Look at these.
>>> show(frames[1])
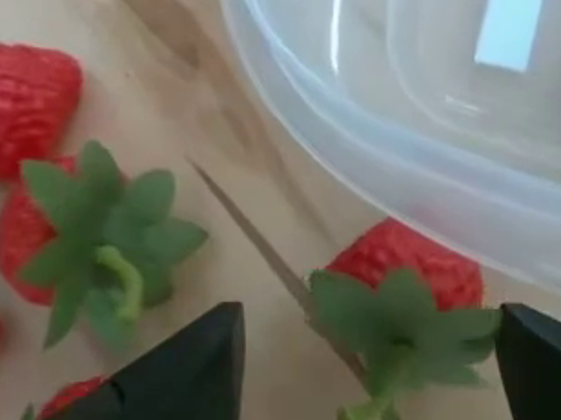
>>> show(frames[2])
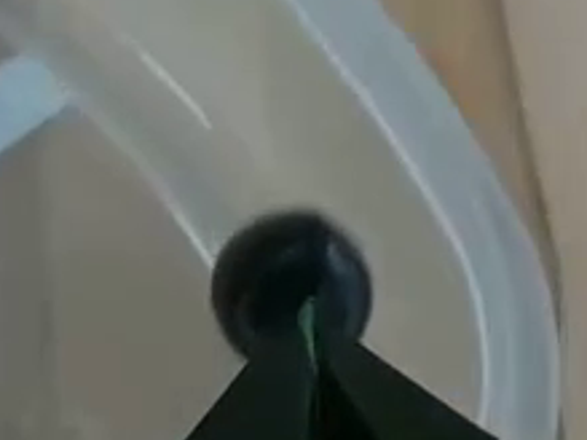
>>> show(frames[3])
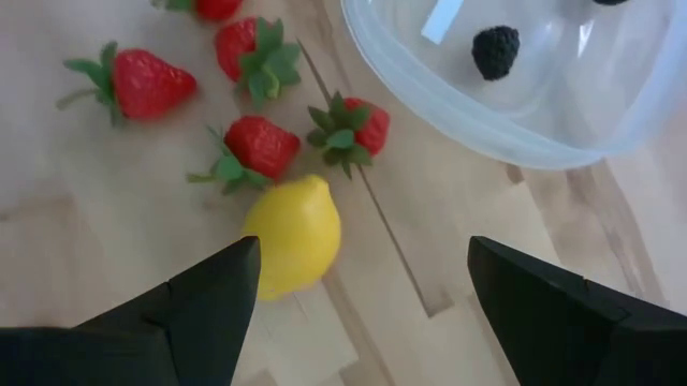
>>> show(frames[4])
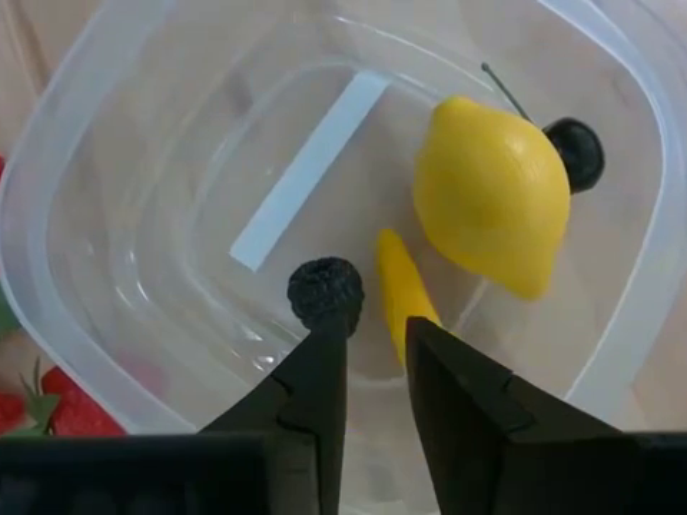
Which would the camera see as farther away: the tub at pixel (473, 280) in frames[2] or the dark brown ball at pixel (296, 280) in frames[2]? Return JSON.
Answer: {"answer": "tub"}
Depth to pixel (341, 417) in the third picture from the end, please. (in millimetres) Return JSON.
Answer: {"answer_mm": 89}
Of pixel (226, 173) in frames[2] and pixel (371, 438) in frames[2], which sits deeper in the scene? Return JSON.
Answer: {"answer": "pixel (226, 173) in frames[2]"}
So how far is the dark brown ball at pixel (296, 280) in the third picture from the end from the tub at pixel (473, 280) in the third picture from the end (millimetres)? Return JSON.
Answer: {"answer_mm": 61}
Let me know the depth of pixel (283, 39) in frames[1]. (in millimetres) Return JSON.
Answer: {"answer_mm": 145}
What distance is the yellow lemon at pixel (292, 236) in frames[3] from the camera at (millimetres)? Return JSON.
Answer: {"answer_mm": 149}
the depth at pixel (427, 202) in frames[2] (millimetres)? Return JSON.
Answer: {"answer_mm": 174}
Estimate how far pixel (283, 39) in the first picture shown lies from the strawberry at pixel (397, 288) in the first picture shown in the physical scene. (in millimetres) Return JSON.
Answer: {"answer_mm": 69}
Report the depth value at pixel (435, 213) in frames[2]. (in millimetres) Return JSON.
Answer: {"answer_mm": 174}
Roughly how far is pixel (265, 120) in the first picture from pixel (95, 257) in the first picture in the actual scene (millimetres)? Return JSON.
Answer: {"answer_mm": 51}
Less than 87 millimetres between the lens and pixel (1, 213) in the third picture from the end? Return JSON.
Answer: {"answer": false}
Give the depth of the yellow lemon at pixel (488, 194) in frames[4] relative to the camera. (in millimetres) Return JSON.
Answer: {"answer_mm": 126}
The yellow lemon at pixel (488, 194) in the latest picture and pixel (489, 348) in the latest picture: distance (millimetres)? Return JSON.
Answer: {"answer_mm": 60}
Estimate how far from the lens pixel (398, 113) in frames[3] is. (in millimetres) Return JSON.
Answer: {"answer_mm": 192}
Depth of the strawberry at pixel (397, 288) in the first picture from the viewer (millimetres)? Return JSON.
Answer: {"answer_mm": 112}
